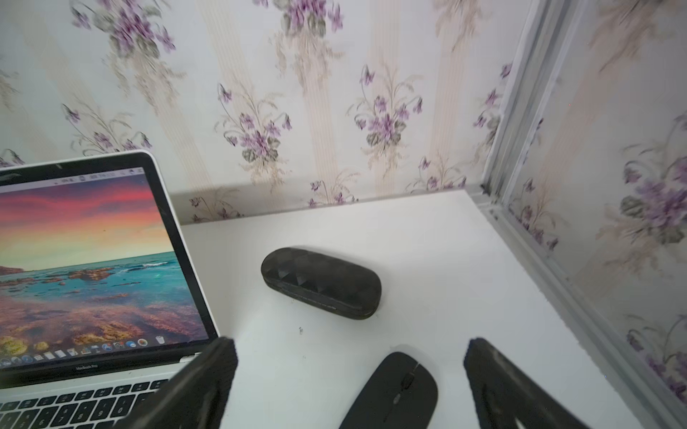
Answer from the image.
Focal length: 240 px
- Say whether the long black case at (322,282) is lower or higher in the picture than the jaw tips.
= Higher.
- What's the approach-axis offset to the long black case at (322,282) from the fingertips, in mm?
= 157
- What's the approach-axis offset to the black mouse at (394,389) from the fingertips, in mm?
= 64
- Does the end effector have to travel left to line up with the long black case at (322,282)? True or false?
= True.
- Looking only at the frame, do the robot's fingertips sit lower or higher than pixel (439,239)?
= Lower.
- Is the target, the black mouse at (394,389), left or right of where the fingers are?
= right
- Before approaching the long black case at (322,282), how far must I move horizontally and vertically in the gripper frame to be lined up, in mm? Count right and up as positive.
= -30, -107
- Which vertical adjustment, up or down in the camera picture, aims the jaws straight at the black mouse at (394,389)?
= down
